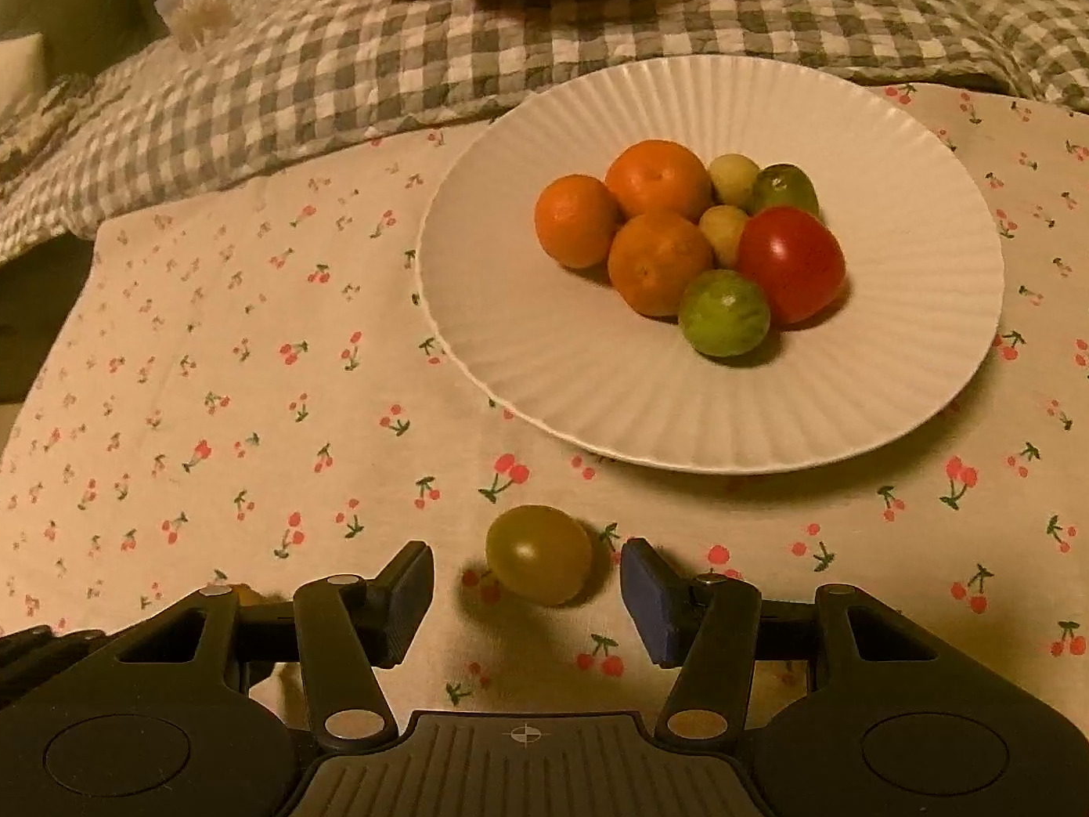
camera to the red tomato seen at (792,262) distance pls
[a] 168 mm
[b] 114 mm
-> [a] 168 mm
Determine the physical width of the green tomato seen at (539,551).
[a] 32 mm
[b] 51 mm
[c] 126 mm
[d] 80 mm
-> [a] 32 mm
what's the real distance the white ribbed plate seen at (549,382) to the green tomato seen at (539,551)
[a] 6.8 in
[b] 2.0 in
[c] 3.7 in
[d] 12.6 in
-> [b] 2.0 in
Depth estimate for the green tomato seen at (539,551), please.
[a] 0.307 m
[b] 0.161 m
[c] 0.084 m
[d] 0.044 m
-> [b] 0.161 m
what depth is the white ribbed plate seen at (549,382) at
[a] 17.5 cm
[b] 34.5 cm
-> [a] 17.5 cm
